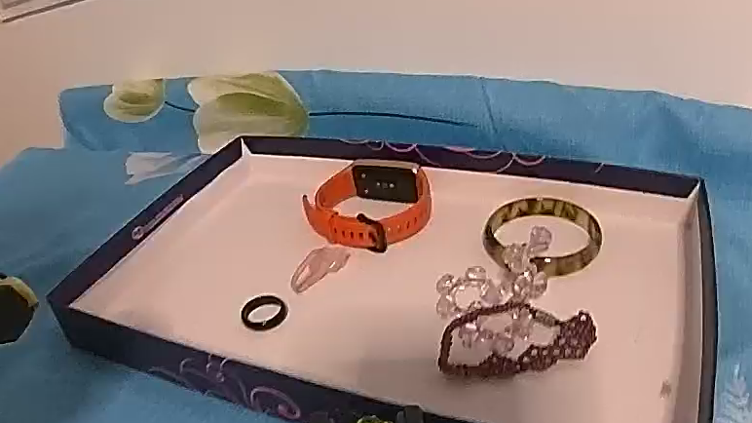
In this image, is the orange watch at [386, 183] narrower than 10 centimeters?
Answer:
yep
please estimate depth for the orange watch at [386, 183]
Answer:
~13.7 inches
